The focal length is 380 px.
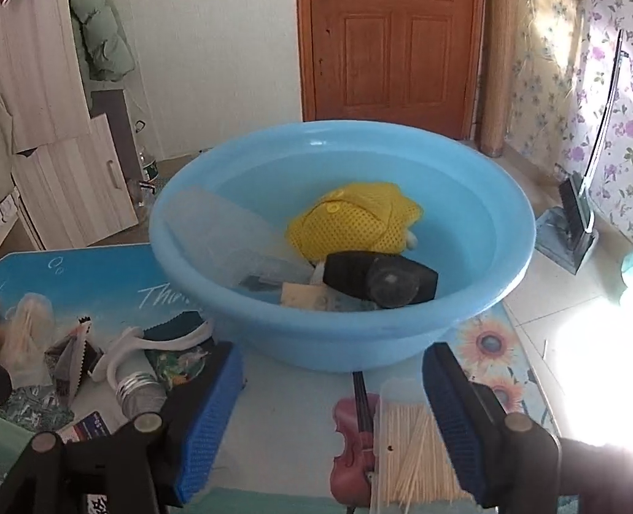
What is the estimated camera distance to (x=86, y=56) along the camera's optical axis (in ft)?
3.215

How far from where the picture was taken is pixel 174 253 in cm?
19.1

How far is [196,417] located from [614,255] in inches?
58.44

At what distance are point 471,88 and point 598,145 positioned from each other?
87.4cm

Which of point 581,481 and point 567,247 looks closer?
point 581,481

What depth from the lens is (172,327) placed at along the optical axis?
0.265m

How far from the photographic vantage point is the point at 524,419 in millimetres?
71

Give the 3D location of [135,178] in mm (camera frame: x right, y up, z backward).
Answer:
(-722, 308, -1354)

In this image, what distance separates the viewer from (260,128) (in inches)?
63.49

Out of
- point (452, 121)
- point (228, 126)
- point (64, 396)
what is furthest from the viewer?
point (452, 121)

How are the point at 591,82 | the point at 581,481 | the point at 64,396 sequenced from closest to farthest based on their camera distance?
the point at 581,481 < the point at 64,396 < the point at 591,82

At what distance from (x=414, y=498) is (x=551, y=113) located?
162.1 cm

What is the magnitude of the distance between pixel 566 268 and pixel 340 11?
132.9cm

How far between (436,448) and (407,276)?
0.106 metres

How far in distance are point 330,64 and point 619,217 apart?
1.324 m

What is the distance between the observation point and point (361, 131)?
334mm

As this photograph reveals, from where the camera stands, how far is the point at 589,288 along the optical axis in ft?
3.245

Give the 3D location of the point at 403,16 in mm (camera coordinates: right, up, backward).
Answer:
(369, 1049, -1376)

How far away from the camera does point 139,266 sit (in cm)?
33.8

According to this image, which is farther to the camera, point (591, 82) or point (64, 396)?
point (591, 82)

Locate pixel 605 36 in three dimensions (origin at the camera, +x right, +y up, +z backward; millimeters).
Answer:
(1006, 773, -855)

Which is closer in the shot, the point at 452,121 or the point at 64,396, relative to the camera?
the point at 64,396

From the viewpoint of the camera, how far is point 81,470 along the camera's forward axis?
0.203ft
